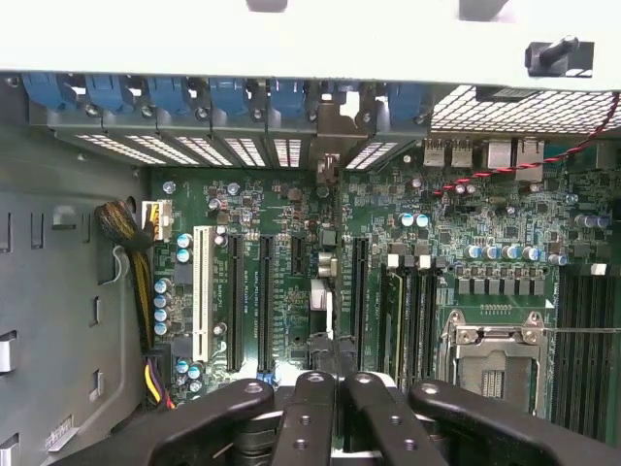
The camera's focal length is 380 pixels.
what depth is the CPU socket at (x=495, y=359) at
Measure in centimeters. I'd estimate 25.9 cm.
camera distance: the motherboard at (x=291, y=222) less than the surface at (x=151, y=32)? no
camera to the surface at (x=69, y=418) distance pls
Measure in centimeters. It's roughly 17.2 cm from the lens.
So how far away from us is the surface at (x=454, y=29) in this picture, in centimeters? It's about 10.3 cm away.
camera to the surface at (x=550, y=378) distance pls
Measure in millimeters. 262 mm.
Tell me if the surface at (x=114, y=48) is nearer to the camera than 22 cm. yes
